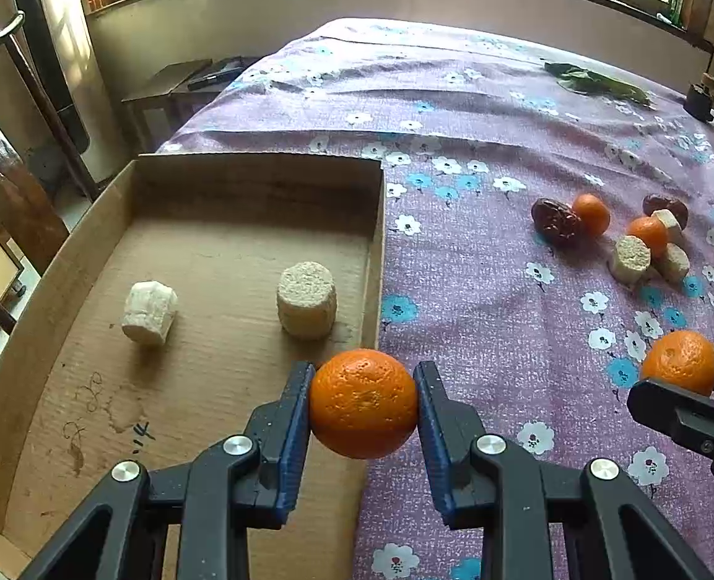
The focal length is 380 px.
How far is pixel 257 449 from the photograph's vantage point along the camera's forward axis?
0.08m

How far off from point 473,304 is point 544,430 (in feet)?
0.29

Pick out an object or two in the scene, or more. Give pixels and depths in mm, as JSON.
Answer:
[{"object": "cardboard box", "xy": [56, 301], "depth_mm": 193}]

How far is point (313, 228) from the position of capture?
10.16 inches

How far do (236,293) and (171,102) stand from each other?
1344 millimetres

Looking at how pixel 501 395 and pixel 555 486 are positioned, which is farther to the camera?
pixel 501 395

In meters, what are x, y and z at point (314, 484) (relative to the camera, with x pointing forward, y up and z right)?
(0.159, -0.090, -0.020)

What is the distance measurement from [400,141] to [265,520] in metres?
0.32

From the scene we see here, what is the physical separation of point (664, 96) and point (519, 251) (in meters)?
0.62

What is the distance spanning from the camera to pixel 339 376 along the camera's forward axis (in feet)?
0.35

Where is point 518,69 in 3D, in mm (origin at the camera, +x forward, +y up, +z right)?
(472, 334, 246)

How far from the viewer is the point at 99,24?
120.0 centimetres

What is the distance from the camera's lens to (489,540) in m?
0.06

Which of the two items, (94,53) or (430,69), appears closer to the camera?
(430,69)

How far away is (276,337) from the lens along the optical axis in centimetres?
20.6

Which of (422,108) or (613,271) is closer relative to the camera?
(613,271)

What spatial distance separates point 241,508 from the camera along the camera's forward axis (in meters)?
0.07

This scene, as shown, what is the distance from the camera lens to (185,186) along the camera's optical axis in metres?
0.27
